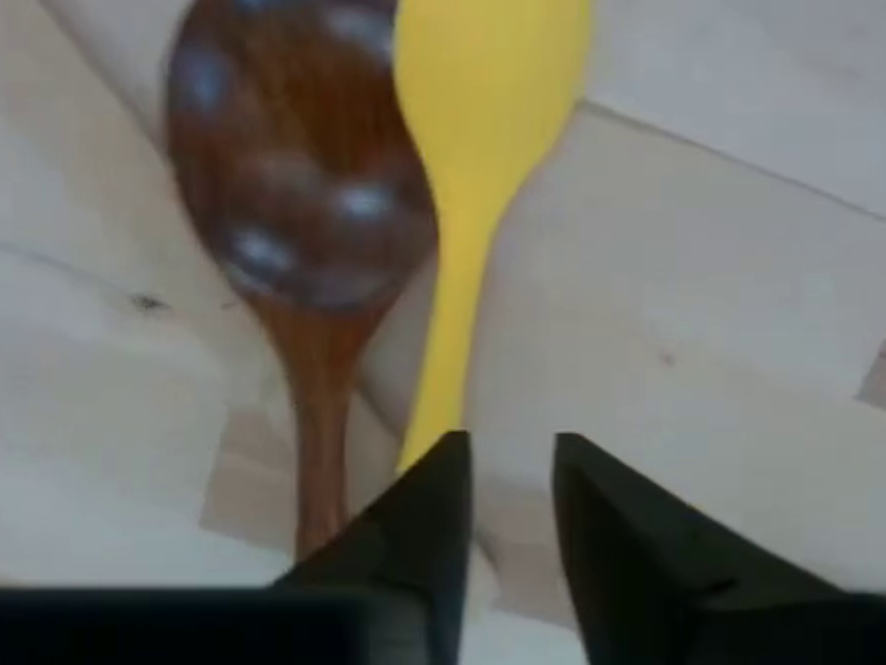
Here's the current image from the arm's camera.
To point right at the yellow spoon located at 489,38, I need to shift 0.3 centimetres to the left and 6.8 centimetres up.
Aiming the tool tip at the dark wooden spoon located at 304,192 without moving forward requires 4.1 centimetres to the left and 3.9 centimetres up.
Projected onto the approach axis, the distance from the fingertips to the dark wooden spoon located at 304,192 comes to 3.8 centimetres.
